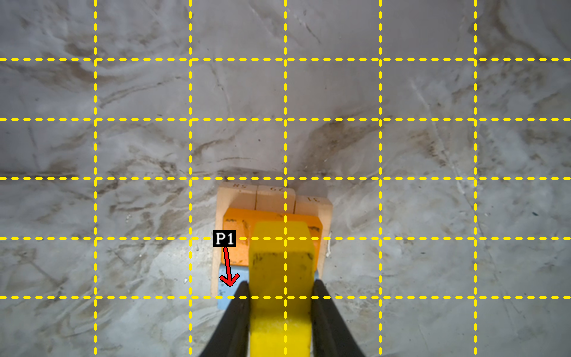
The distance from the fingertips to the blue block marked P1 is 40 millimetres.
